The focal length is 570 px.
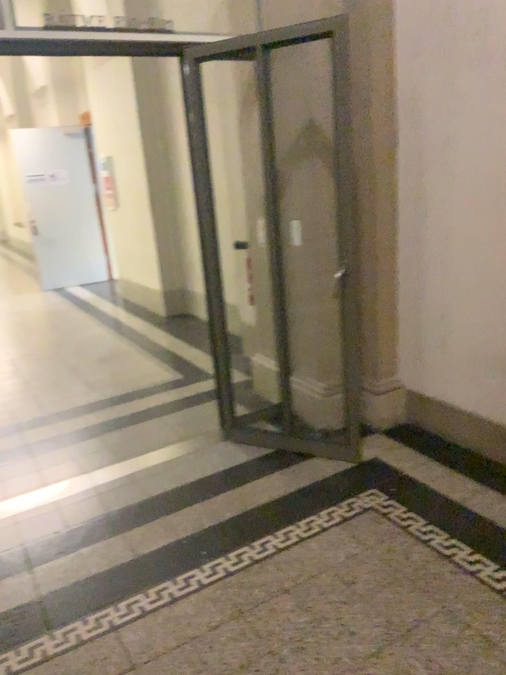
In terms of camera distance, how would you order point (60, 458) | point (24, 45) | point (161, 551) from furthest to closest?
point (60, 458) > point (24, 45) > point (161, 551)

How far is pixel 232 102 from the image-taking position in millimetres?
4129

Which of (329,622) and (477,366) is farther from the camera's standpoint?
(477,366)

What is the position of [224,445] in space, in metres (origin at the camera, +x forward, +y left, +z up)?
(3.28, 0.16, -0.67)

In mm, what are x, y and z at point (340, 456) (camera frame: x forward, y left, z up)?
(3049, -473, -677)

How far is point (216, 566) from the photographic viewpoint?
2270mm

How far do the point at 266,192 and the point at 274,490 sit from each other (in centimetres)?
172

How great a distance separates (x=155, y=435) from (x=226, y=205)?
211cm

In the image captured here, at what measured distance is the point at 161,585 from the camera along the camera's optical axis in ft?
7.20

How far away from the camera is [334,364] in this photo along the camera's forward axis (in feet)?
10.7

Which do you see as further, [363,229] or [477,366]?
[363,229]

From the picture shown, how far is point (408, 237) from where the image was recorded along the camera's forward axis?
10.1 ft

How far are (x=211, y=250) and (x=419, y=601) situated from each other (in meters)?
1.89

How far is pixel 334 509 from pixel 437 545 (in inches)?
19.0

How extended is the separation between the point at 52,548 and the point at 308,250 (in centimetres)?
199

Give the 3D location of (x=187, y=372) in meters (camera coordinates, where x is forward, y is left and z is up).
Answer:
(4.53, 0.52, -0.33)

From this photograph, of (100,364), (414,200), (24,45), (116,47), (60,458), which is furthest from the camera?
(100,364)

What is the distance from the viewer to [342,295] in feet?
9.82

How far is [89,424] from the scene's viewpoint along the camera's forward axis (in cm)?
371

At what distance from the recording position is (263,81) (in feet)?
9.31

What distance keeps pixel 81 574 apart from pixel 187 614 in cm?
52

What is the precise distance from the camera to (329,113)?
9.51 ft

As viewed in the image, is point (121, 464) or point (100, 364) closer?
point (121, 464)
